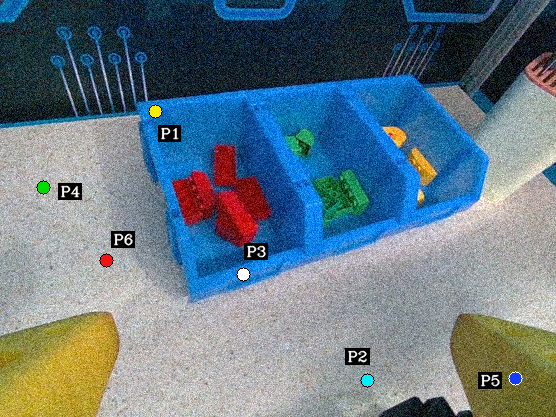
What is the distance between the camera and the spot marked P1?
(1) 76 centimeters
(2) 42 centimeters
2
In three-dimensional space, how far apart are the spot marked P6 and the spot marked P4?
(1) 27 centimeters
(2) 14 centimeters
2
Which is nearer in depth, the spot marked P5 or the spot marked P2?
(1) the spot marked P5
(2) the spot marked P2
1
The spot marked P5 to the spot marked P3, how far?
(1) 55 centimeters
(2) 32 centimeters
2
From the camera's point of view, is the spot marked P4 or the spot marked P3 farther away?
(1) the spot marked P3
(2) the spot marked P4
2
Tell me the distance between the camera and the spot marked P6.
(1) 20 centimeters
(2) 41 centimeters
2
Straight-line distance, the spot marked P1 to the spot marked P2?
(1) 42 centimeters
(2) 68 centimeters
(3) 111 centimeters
1
